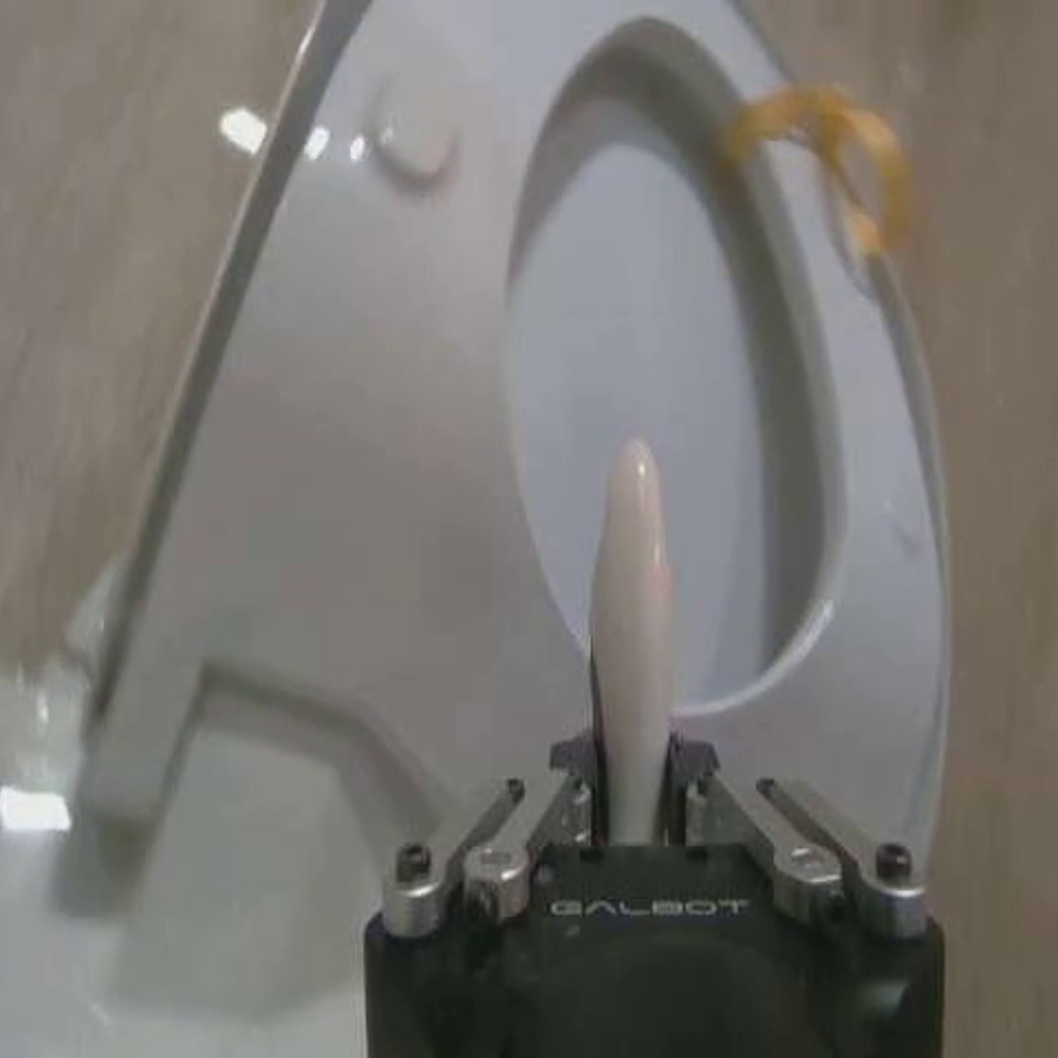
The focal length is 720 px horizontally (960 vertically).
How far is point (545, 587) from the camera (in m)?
0.28
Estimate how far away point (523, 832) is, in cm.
13.8
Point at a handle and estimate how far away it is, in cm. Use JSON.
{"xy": [631, 598], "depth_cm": 19.0}
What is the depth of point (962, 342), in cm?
81.8
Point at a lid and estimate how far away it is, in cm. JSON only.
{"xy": [380, 483], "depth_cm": 25.5}
